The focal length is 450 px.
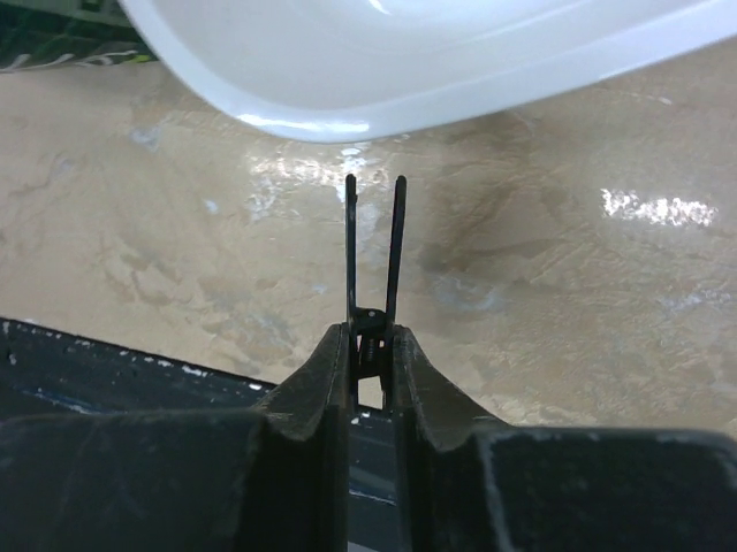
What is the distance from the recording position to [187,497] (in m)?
0.031

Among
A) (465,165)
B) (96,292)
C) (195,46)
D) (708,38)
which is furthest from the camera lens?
(96,292)

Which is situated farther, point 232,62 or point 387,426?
point 387,426

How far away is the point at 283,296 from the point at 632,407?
0.179 meters

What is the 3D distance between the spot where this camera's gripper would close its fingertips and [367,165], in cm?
8.5

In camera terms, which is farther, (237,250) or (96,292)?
(96,292)

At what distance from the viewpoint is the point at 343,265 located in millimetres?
223

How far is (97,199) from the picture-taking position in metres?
0.257

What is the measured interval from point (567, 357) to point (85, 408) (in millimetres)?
341

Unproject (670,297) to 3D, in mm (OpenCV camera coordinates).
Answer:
(118, 6, 181)

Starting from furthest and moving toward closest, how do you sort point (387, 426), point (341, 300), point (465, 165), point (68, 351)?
point (68, 351) > point (387, 426) > point (341, 300) > point (465, 165)

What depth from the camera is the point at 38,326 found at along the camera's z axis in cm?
32.5

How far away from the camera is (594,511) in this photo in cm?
3.0

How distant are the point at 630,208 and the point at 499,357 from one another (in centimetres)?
8.7

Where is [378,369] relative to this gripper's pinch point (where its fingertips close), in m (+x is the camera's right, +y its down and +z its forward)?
(0.002, 0.008, -0.013)

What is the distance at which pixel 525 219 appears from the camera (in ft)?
0.611

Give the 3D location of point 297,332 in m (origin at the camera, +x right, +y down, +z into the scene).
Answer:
(-0.044, 0.028, 0.251)

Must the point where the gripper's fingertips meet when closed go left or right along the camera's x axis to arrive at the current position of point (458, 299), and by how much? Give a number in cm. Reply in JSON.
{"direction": "right", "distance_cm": 3.9}

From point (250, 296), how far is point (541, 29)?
18.6cm

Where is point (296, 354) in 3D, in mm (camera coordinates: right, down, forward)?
(-46, 41, 258)

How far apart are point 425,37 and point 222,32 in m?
0.076

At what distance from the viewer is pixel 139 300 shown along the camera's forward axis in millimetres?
281

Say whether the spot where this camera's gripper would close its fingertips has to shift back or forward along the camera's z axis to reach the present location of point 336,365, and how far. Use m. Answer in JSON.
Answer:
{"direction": "back", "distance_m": 0.043}

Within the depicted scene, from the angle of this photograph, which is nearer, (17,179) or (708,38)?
(708,38)

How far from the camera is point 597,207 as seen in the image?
0.576ft

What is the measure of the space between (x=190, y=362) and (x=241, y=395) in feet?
0.133

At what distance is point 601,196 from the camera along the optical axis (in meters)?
0.173
